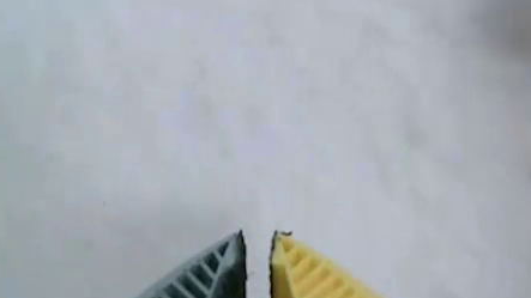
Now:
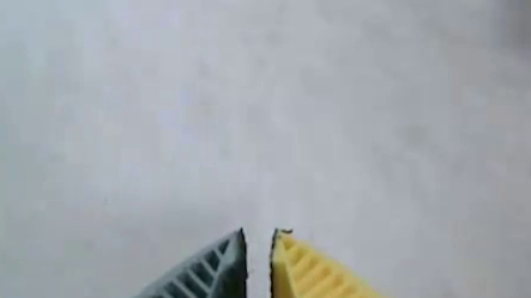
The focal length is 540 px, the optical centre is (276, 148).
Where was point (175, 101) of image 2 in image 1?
[175, 102]
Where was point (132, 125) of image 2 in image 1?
[132, 126]
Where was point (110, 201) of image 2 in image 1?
[110, 202]
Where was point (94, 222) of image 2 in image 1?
[93, 223]
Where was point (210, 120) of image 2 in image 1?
[210, 121]
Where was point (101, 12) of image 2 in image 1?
[100, 13]
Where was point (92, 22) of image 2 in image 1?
[92, 22]
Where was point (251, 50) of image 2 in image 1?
[251, 52]
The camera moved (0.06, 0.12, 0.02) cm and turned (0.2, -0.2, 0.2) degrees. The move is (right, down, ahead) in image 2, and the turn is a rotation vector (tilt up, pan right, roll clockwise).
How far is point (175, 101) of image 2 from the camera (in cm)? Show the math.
Match in image 1: (175, 102)
Lens distortion: small
Corrected for the turn = (175, 102) rotated by (-0.2, 0.2, -0.2) degrees = (177, 104)
Disparity in y = 104 − 101 = 3 px, too small to triangulate
Depth by eye ≈ 18.6 cm
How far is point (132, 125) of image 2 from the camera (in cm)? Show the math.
Match in image 1: (132, 126)
Lens distortion: small
Corrected for the turn = (132, 126) rotated by (-0.2, 0.2, -0.2) degrees = (134, 128)
Disparity in y = 128 − 125 = 3 px, too small to triangulate
Depth by eye ≈ 18.6 cm
